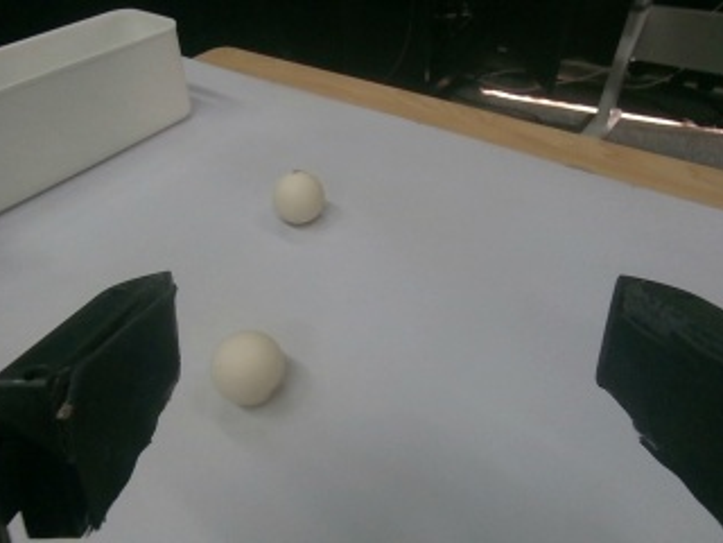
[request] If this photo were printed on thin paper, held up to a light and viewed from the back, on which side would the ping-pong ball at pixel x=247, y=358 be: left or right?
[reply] Right
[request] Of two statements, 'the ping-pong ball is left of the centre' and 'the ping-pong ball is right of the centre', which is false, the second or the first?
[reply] The second
